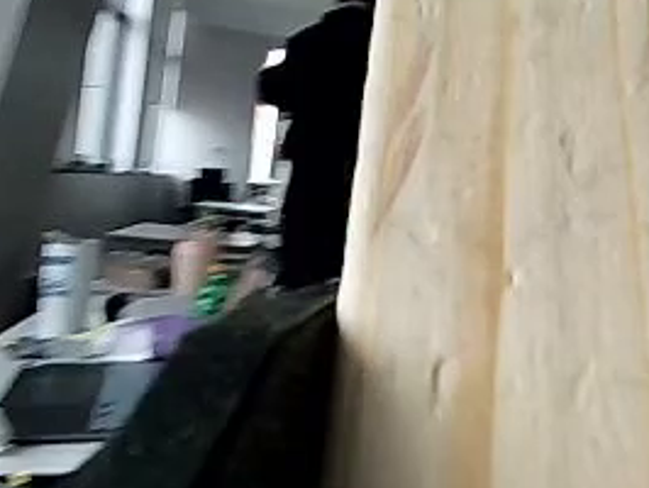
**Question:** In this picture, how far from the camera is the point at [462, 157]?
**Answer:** Approx. 3.3 inches.

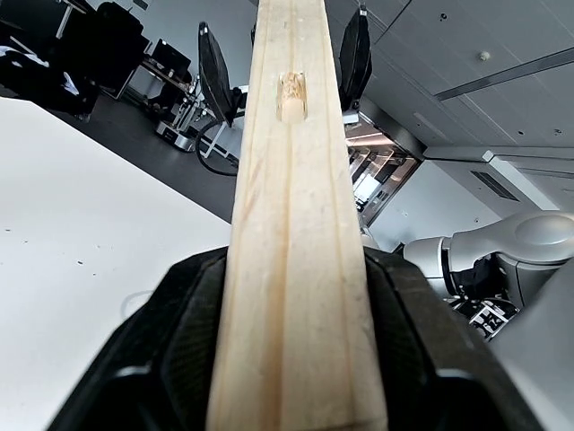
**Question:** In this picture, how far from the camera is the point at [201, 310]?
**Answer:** Approx. 2.5 inches.

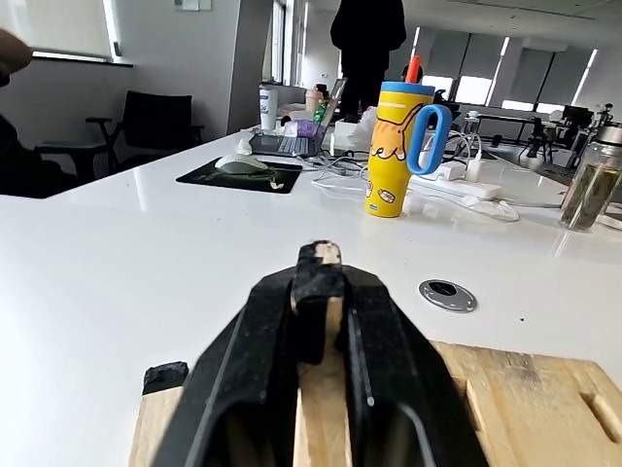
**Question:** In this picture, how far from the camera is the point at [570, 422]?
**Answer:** Approx. 6.2 inches.

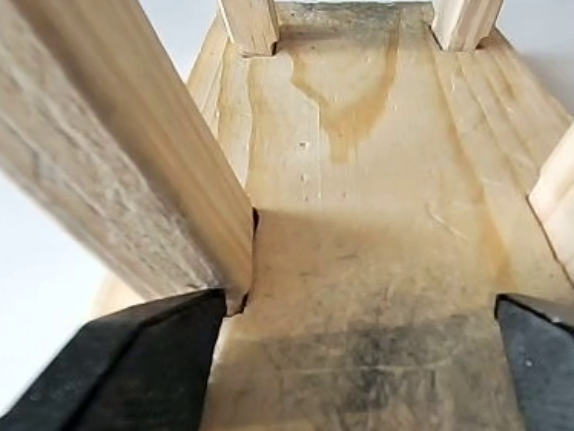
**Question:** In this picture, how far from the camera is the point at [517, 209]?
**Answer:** Approx. 5.0 inches.

